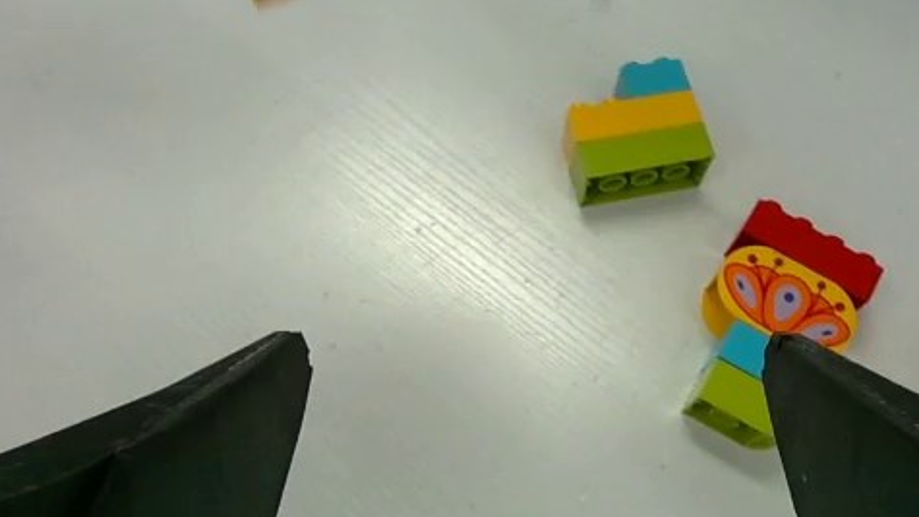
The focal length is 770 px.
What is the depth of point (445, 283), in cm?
35.7
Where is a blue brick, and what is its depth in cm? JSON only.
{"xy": [660, 76], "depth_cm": 37.3}
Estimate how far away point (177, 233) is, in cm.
36.2
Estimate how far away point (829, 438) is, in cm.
11.5
